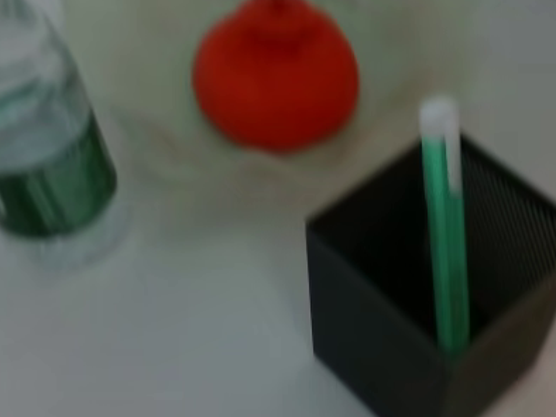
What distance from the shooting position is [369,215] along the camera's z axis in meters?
0.32

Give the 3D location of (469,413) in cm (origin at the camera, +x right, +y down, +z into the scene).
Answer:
(7.5, 8.0, 33.5)

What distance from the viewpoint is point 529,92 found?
46.4cm

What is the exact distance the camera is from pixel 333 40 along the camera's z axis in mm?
428

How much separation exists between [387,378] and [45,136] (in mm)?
163

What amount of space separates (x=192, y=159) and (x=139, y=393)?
129 millimetres

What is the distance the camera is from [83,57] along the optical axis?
1.452ft

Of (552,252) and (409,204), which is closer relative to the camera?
(552,252)

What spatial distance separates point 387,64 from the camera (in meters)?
0.47

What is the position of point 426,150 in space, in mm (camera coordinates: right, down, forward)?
(54, -21, 308)

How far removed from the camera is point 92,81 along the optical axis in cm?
44.5

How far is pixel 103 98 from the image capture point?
452 mm

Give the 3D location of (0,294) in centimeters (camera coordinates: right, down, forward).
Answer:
(-12.8, 4.0, 41.2)

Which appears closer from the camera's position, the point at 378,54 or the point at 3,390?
the point at 3,390

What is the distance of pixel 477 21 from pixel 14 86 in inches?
11.18

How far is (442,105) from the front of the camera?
304 millimetres

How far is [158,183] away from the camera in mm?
445

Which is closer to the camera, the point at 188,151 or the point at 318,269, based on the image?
the point at 318,269

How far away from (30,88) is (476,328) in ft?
0.70

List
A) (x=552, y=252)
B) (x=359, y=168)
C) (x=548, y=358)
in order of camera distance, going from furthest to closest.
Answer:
(x=359, y=168) → (x=548, y=358) → (x=552, y=252)

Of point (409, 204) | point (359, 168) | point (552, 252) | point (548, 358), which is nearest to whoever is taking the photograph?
point (552, 252)

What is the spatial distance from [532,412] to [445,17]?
0.693ft

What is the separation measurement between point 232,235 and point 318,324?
3.55 inches
